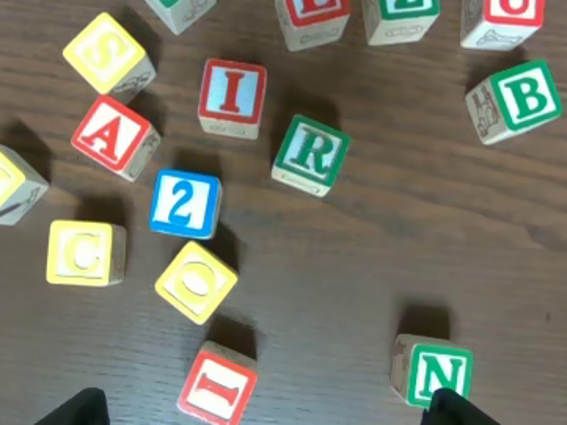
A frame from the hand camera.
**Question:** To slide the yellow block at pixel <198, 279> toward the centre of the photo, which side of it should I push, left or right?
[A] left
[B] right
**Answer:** [A] left

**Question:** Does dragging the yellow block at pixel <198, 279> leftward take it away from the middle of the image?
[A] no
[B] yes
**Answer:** [B] yes

